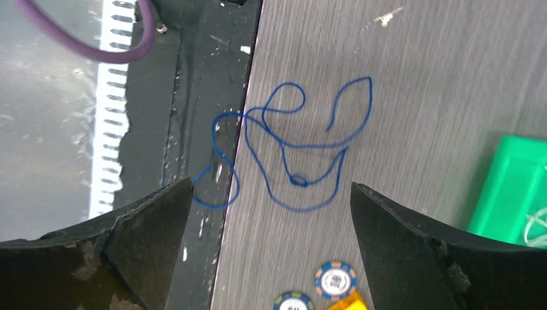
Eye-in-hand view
Vertical direction of the blue-and-white chip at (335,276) from the green tray at (513,195) in the frame: down
Keeping the gripper fixed, to line up with it the blue-and-white chip would have to be pushed in this view to the left.
The sideways direction that takes the gripper away from the green tray at (513,195) is left.
